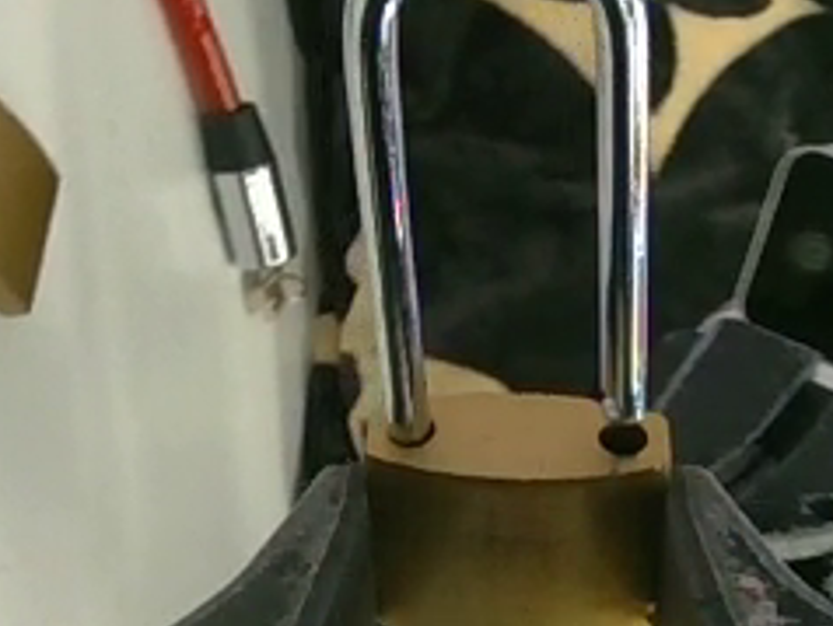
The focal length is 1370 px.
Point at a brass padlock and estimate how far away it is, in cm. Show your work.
Pixel: (516, 501)
Edges: (366, 274), (646, 261)
Apparent size = √((646 - 366)² + (274 - 261)²) = 280 px
Physical size ≈ 2.6 cm
Depth = focal length · physical size / apparent size = 1370 · 2.6 / 280 = 12.7 cm
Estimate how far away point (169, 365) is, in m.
0.47
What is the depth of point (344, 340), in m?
0.58
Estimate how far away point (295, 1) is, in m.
0.59
